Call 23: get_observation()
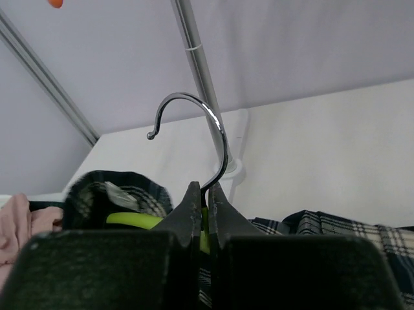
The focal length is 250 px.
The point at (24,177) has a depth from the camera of 0.603 m.
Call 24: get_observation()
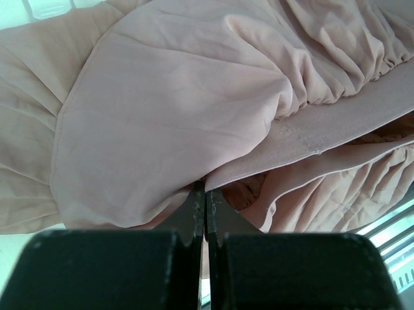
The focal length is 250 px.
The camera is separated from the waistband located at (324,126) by 0.199 m.
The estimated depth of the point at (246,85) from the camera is 0.184 m.
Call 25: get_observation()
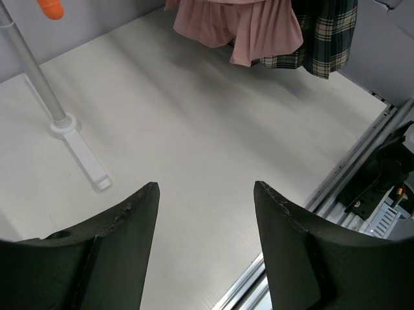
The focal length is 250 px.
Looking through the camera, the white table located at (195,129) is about 0.583 m away.
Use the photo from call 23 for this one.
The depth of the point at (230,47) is 0.549 m.
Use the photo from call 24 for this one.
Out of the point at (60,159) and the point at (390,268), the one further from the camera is the point at (390,268).
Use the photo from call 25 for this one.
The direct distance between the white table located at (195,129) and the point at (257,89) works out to 0.209 m.
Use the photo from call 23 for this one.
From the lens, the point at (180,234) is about 0.074 m away.
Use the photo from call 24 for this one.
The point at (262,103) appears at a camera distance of 0.171 m.
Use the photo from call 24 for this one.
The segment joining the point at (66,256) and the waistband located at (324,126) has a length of 0.203 m.
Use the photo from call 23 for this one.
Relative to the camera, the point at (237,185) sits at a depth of 0.459 m.
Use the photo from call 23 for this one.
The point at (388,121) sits 0.456 m from the camera.
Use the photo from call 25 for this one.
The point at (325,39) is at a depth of 0.473 m.
